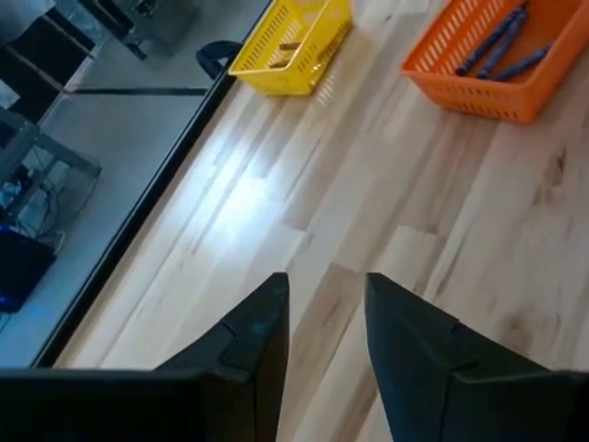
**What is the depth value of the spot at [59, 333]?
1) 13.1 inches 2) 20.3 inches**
2

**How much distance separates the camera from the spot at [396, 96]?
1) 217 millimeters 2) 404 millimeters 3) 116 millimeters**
2

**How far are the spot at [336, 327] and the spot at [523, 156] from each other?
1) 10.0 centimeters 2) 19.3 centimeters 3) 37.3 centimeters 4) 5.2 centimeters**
2

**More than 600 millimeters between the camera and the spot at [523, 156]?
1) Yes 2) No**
2

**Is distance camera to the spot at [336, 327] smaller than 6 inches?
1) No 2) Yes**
1

